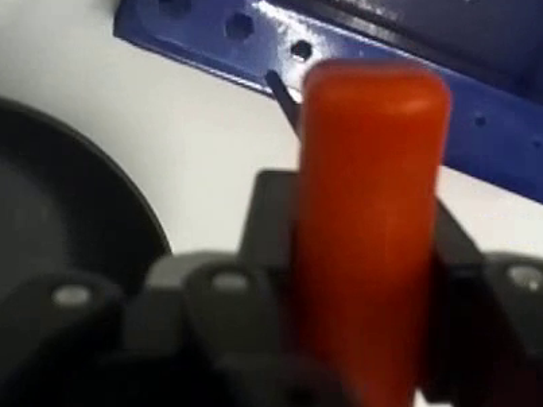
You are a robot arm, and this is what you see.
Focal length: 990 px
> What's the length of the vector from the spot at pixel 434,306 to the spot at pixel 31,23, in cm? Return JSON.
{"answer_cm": 31.3}
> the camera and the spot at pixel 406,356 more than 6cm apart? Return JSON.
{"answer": true}
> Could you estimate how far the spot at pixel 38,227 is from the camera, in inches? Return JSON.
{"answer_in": 16.9}
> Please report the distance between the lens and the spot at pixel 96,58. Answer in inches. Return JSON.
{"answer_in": 16.7}
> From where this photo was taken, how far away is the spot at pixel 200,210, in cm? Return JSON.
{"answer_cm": 45.3}
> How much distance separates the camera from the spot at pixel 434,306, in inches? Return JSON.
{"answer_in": 5.6}
